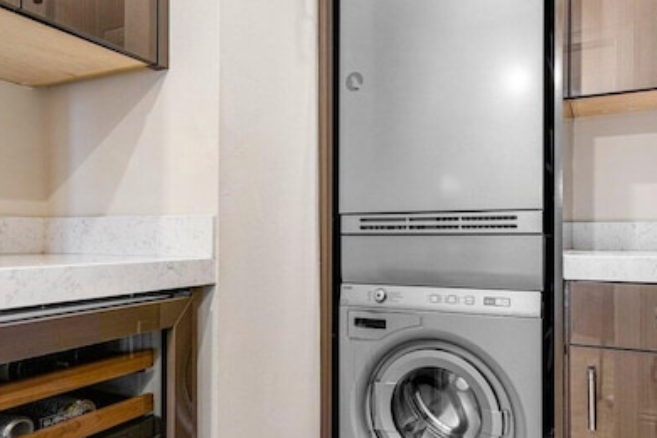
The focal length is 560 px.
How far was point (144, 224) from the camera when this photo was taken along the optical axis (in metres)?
1.57

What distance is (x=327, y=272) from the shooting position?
1.95 meters

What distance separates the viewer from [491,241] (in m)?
1.72

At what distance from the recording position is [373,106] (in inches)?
75.3

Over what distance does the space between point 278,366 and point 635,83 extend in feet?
4.63

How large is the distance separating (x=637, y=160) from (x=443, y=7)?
0.96 metres

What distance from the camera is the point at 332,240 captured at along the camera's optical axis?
1.96 meters

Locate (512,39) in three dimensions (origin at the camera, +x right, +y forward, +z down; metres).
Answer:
(0.55, 1.70, -0.54)

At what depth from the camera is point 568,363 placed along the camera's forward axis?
5.28 feet

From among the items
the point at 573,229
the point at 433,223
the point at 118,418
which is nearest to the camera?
the point at 118,418

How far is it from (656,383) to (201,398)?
4.02 feet

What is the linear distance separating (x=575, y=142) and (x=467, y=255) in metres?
0.79

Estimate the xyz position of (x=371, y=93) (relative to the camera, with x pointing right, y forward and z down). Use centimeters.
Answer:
(15, 192, -43)

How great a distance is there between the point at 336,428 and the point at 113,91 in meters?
1.32

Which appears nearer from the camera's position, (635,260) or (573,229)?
(635,260)

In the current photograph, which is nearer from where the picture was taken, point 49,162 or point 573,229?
point 49,162

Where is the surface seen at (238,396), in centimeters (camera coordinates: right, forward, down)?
(-25, 153, 49)

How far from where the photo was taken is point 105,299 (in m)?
1.20

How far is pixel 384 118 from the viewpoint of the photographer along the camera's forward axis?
1.89 meters

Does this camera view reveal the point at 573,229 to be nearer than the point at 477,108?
No

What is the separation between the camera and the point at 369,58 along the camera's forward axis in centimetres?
192

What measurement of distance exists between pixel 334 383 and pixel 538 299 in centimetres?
75

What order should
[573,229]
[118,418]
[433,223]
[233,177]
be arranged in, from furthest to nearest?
[573,229] > [433,223] > [233,177] > [118,418]
